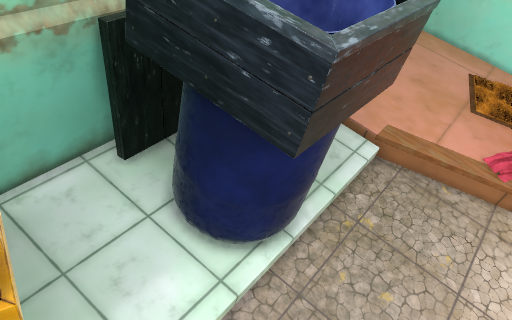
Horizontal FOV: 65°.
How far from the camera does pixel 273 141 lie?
0.829 meters

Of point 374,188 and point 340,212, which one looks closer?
point 340,212

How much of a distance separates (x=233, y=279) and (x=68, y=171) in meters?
0.625

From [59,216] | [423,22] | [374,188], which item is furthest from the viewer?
[374,188]

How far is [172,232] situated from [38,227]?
36.5 centimetres

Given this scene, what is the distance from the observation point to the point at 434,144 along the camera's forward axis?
1.766 m

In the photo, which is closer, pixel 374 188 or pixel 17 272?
pixel 17 272

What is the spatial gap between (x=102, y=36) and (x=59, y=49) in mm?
119

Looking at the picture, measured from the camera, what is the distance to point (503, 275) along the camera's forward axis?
1464 mm

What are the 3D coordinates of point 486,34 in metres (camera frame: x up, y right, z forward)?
(0.774, 1.421, 2.496)

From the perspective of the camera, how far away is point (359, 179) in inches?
65.35

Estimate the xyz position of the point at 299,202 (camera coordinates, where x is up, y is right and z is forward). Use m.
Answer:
(-0.125, 0.128, 1.189)

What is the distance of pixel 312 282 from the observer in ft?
4.148

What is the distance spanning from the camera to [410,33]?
0.950 meters

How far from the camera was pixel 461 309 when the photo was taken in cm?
131.8

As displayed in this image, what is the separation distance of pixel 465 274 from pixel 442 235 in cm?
16.4

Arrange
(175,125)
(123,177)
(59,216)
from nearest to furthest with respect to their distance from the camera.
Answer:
(59,216), (123,177), (175,125)

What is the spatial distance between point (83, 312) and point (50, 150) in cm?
50.8

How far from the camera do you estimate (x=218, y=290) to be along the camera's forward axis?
3.641 feet

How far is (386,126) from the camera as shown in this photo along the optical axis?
1782 millimetres

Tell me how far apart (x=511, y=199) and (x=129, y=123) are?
5.095 feet

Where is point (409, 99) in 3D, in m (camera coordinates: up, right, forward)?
(0.299, 0.758, 2.000)
